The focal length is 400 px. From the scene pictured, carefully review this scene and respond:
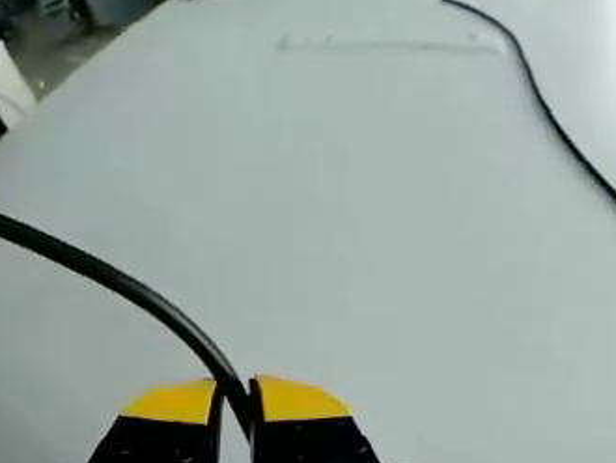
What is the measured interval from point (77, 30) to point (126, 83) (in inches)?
166.35

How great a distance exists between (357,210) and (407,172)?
55 millimetres

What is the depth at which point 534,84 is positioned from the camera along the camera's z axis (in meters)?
0.351

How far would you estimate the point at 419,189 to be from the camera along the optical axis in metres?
0.292

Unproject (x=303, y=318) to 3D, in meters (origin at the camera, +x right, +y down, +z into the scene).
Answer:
(-0.002, 0.053, 0.241)

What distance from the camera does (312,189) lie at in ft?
1.026

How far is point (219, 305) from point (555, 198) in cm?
26.0

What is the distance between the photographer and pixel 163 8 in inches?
32.24

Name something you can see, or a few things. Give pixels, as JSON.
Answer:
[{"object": "cable", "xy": [75, 266]}]

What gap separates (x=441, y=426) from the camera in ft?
0.601

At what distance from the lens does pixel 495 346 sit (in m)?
0.205

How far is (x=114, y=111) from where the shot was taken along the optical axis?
473 mm

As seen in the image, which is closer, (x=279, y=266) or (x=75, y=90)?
(x=279, y=266)

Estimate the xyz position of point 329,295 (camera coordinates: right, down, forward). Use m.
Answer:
(0.014, 0.041, 0.248)

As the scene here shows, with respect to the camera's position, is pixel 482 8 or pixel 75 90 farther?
pixel 75 90

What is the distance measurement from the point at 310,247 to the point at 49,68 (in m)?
3.877

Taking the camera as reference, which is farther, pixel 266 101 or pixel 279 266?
pixel 266 101

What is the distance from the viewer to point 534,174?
0.919ft
